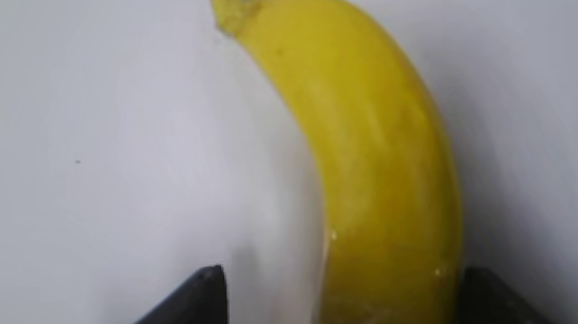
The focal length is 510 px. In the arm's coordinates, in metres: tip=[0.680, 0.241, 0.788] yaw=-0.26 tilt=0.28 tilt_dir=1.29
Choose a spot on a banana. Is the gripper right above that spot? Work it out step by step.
Banana: at (376, 235)
Where the gripper would land: (343, 307)
Gap right in the image: about 0.006 m
Gap up in the image: about 0.020 m
Image right, in the arm's axes = (cos(yaw), sin(yaw)) = (cos(-0.26), sin(-0.26)) = (0.966, -0.257)
Image up, in the arm's axes = (-sin(yaw), cos(yaw)) = (0.257, 0.966)
Move = gap right * image right + gap up * image up = 0.006 * (0.966, -0.257) + 0.020 * (0.257, 0.966) = (0.011, 0.018) m
Target = tip + move = (0.680, 0.241) + (0.011, 0.018) = (0.691, 0.259) m
Length of the move = sqrt(0.011^2 + 0.018^2) = 0.021 m
Lined up (within 0.02 m)? 0.021 >= 0.02, so no
